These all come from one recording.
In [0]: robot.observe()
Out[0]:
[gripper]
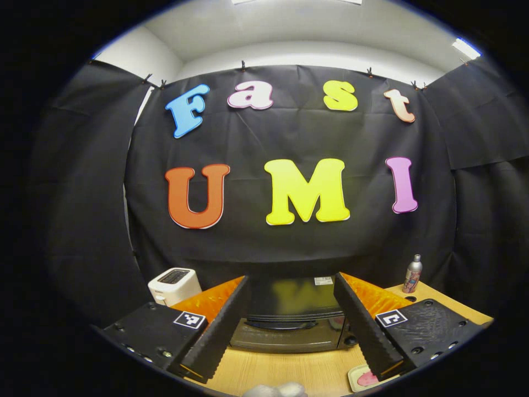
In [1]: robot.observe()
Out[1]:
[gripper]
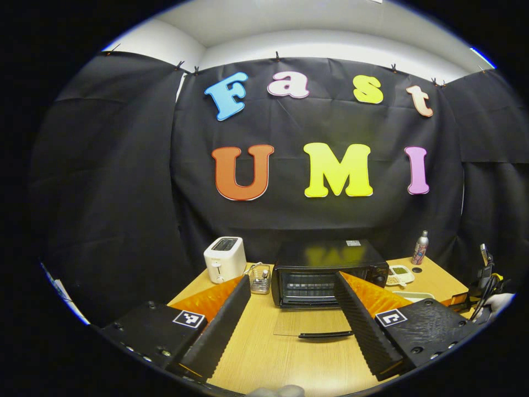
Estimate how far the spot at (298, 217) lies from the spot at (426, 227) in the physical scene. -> 0.716 m
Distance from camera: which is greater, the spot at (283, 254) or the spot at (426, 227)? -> the spot at (426, 227)
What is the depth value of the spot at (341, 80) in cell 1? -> 0.682 m
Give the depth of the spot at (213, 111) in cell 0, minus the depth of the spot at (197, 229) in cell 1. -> -0.170 m
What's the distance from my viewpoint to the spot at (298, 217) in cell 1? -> 0.785 m
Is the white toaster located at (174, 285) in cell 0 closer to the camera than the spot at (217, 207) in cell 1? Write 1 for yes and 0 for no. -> 1
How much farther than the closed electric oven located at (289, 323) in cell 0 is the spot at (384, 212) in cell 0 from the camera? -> 0.367 m
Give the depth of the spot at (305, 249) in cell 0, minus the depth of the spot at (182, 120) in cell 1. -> -0.153 m
